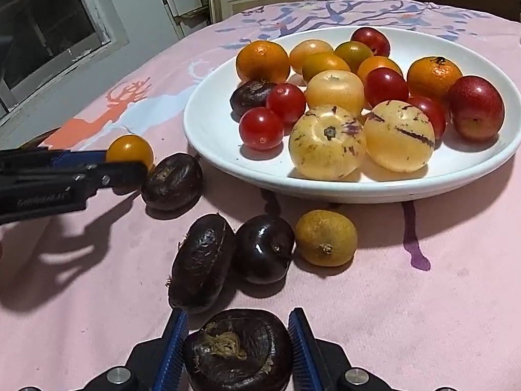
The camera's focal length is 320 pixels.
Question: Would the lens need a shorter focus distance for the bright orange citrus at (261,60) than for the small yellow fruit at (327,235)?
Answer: no

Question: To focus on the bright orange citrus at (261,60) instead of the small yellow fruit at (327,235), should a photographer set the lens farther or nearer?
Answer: farther

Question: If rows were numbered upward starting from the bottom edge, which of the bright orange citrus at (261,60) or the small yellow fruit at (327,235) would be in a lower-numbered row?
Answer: the small yellow fruit

